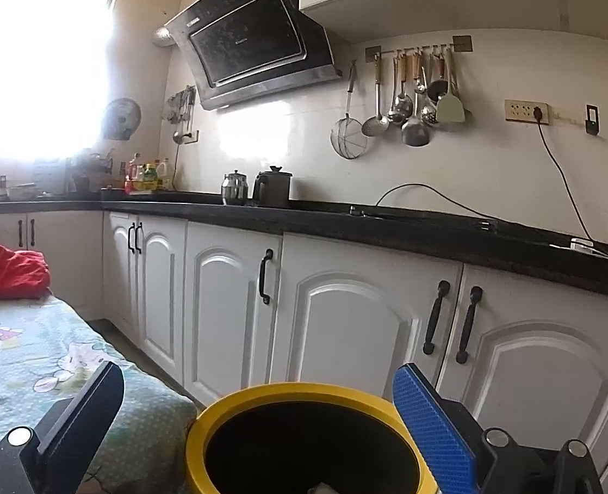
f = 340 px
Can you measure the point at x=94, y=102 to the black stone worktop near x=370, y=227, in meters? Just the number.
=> 2.124
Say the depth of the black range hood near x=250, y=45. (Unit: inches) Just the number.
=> 52.2
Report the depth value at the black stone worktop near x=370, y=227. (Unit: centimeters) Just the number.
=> 58.5
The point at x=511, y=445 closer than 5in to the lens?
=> Yes
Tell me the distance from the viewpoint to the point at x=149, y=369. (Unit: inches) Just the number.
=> 48.8
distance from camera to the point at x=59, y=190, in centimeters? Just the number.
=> 164.1
